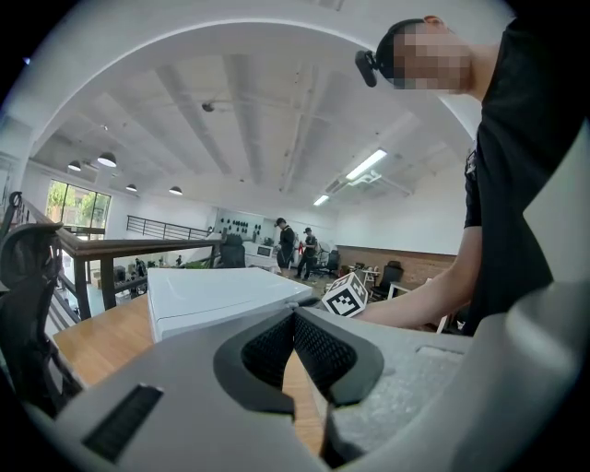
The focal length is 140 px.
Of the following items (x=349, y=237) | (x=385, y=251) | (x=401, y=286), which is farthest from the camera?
(x=349, y=237)

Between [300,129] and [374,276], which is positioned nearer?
[300,129]

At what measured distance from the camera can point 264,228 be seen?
218.25 inches

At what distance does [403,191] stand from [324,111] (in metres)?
2.570

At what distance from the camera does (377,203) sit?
3981 millimetres

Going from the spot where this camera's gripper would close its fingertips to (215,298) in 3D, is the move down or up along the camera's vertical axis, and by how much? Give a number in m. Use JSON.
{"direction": "down", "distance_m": 0.084}

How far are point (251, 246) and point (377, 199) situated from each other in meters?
3.994

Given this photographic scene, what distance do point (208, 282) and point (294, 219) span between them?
5.361m

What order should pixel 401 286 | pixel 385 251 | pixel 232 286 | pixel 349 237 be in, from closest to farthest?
pixel 232 286 < pixel 401 286 < pixel 385 251 < pixel 349 237

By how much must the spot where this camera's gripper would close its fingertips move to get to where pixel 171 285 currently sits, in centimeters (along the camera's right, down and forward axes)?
(-30.6, 6.2, 15.3)

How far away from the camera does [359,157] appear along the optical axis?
9.481 feet

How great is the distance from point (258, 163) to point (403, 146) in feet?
13.634

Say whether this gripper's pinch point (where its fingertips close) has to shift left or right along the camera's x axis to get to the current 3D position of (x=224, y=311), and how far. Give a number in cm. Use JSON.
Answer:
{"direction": "left", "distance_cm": 14.4}

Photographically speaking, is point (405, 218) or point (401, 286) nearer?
point (401, 286)

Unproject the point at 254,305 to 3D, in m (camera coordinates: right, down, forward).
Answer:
(-0.089, 0.154, 0.292)

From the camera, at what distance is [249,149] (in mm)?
3522

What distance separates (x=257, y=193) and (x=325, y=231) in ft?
10.657

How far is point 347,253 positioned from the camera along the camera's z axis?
5.206m

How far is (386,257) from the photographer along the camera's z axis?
3413 mm

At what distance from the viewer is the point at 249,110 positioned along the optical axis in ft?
7.133

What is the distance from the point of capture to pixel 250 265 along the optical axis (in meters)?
2.590

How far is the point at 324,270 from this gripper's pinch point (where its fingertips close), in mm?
5631

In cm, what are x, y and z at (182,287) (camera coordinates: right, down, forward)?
(-27.2, 12.1, 27.8)

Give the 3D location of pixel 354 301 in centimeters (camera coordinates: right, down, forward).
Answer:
(12.1, 13.0, 25.5)

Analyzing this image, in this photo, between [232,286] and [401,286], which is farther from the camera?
[401,286]

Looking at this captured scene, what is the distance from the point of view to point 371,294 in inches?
133.78

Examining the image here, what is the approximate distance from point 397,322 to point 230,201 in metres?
6.034
